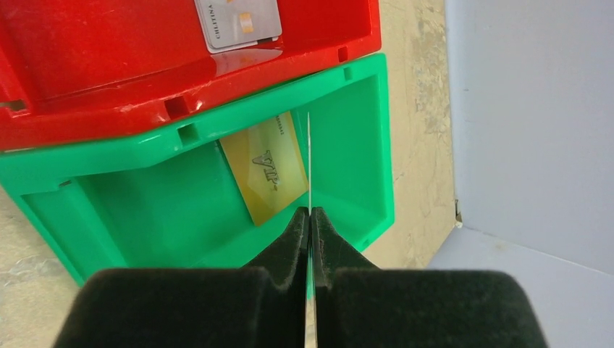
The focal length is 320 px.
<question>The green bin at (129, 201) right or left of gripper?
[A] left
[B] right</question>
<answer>[A]</answer>
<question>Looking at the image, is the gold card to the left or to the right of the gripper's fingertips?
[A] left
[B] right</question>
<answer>[A]</answer>
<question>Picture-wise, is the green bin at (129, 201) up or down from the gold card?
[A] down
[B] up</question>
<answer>[A]</answer>
